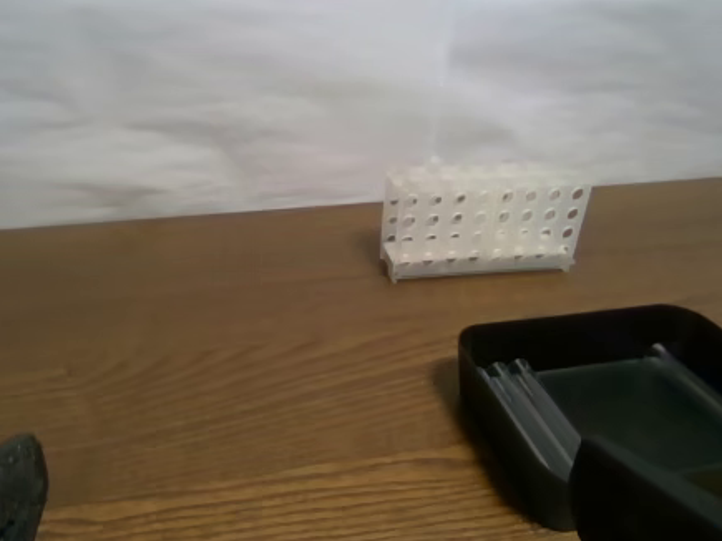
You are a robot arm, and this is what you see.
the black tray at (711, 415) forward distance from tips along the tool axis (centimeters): 20
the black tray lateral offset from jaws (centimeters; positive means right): +26
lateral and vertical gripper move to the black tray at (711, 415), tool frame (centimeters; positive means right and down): +26, +16
